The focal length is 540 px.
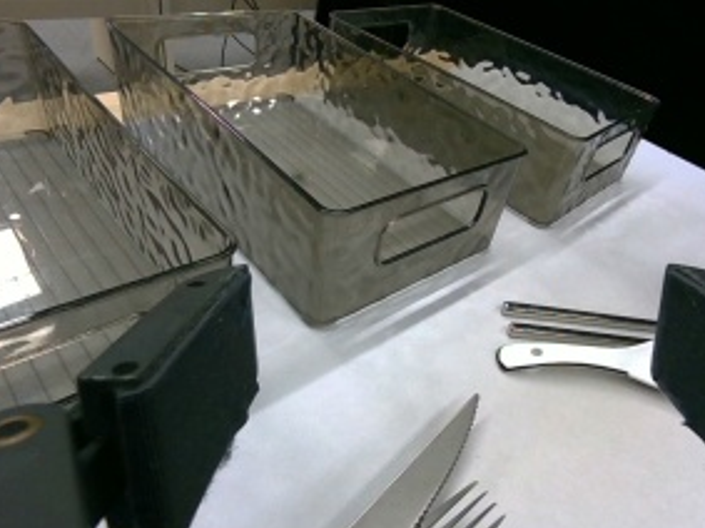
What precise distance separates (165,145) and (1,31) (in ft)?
0.368

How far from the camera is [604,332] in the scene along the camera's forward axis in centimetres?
31.4

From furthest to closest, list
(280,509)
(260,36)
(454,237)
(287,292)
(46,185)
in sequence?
(260,36) → (46,185) → (454,237) → (287,292) → (280,509)

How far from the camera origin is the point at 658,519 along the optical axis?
0.226 m

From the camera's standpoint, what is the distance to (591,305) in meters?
0.333

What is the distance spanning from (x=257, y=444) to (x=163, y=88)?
0.741 feet

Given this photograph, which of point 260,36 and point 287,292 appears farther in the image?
point 260,36

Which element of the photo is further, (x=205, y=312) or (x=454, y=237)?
(x=454, y=237)

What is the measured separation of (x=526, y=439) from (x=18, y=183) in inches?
12.97

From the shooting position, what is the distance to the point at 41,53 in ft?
1.135

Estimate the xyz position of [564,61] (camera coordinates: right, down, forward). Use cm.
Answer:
(19.9, -19.1, 48.6)

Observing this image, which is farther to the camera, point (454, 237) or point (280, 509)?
point (454, 237)

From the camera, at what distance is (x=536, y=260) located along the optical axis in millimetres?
363

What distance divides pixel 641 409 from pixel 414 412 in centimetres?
12.4

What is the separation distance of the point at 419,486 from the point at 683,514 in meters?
0.126

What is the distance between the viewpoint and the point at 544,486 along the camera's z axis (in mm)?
233

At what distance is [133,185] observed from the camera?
28.8 centimetres

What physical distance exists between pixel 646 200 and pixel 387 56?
0.260m

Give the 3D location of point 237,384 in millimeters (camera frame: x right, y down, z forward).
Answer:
(-18, 20, 92)

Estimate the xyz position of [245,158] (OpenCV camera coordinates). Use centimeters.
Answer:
(-5.4, -5.4, 28.4)

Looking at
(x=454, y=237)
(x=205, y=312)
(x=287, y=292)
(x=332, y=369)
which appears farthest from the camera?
(x=454, y=237)

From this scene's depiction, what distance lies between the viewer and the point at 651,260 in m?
0.382

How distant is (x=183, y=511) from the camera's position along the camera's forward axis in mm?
73
